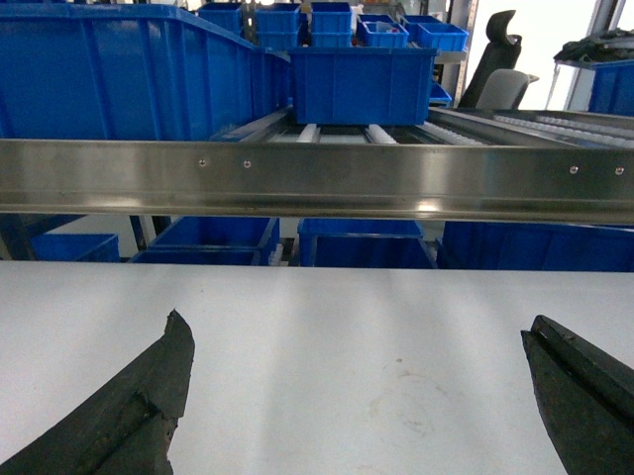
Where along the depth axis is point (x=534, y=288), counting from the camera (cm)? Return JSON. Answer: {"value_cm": 56.3}
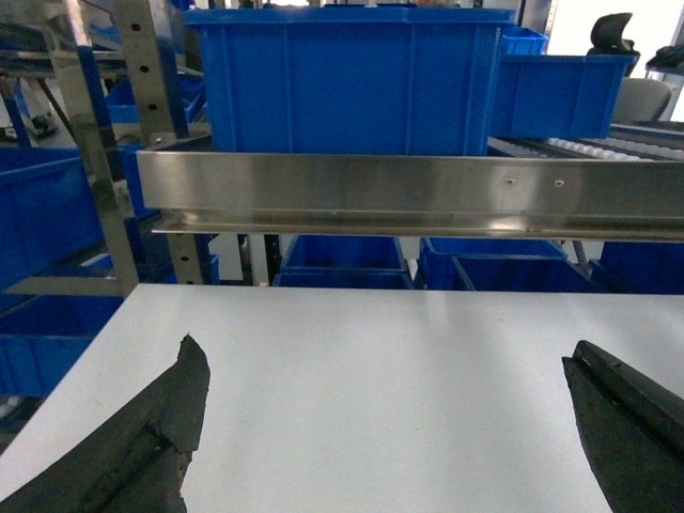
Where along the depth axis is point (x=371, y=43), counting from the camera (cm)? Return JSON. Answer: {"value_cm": 47.1}
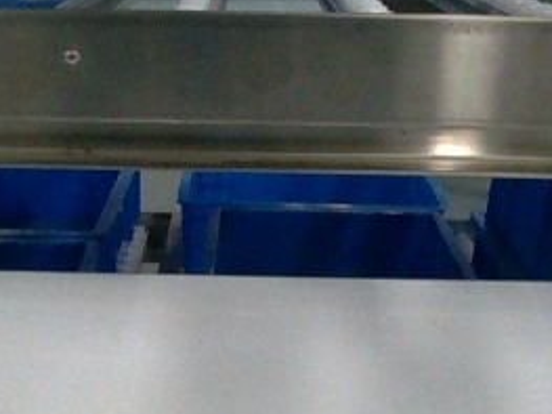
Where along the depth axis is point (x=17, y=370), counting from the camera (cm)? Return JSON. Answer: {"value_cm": 49.8}
